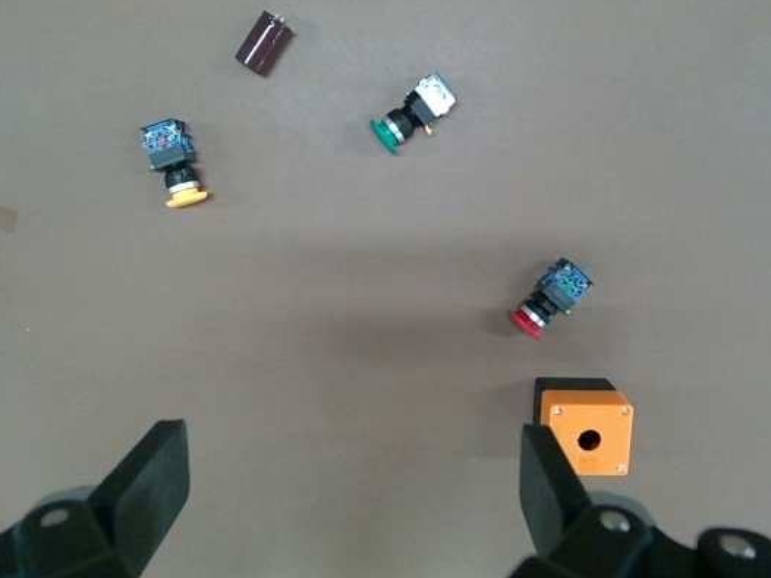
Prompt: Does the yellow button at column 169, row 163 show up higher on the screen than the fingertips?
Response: yes

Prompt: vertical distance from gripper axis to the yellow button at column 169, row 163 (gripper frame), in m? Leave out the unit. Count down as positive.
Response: -0.079

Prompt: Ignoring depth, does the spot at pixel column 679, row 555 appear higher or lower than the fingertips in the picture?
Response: lower

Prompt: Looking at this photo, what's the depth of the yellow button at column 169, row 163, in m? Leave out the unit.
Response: 0.524

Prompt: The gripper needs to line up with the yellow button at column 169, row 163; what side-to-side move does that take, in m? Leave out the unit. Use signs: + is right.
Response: -0.196

